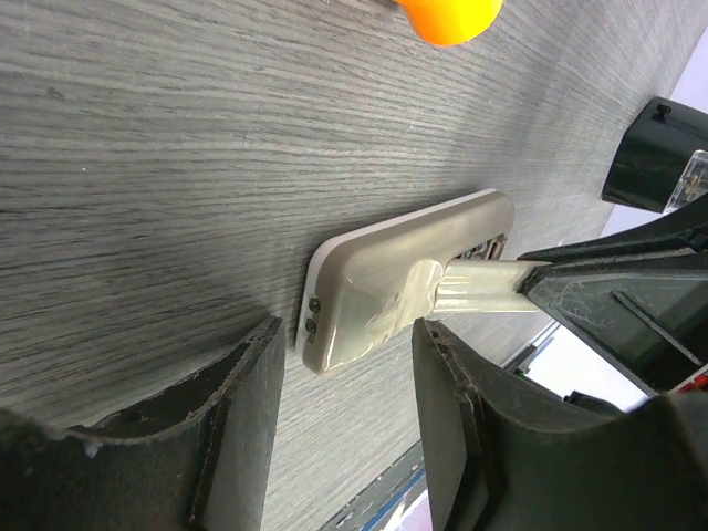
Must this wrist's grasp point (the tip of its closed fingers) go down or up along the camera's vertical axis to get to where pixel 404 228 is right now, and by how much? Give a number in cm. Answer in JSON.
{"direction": "up", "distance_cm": 3.1}

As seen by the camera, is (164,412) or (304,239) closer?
(164,412)

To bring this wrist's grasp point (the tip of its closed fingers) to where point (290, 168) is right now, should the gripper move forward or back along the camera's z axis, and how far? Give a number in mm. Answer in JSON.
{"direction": "back", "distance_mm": 25}

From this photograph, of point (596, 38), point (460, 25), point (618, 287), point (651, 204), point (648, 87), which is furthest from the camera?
point (651, 204)

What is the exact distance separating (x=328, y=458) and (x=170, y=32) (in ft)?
0.687

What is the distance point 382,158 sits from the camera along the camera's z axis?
156 mm

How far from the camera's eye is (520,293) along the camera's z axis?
0.205 meters

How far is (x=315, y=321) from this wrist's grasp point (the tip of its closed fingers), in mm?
12

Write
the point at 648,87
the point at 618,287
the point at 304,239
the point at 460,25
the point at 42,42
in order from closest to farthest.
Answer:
the point at 42,42 → the point at 460,25 → the point at 304,239 → the point at 618,287 → the point at 648,87

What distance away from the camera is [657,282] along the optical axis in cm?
19.4

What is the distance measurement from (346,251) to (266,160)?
40 mm

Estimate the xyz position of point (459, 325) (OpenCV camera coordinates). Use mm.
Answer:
(72, 41, 322)

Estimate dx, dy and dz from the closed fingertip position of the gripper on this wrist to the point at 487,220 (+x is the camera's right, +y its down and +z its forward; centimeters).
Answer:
(5.9, -3.8, 6.0)

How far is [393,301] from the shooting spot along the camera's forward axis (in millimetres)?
166

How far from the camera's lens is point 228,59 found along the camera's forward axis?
0.317ft

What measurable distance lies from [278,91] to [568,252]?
0.153 meters

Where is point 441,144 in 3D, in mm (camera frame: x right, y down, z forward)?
(34, -47, 184)

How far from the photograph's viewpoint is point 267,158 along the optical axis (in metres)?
0.117

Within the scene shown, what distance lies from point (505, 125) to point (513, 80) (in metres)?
0.022

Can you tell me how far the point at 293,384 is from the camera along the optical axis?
6.98 inches

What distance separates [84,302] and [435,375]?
0.244 ft

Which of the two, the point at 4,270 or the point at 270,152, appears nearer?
the point at 4,270

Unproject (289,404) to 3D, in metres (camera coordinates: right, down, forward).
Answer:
(-0.025, 0.053, 0.182)

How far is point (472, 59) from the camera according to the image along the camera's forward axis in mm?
173

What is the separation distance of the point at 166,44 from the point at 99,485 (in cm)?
7.3

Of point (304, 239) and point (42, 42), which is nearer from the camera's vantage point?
point (42, 42)

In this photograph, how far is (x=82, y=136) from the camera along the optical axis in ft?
0.268
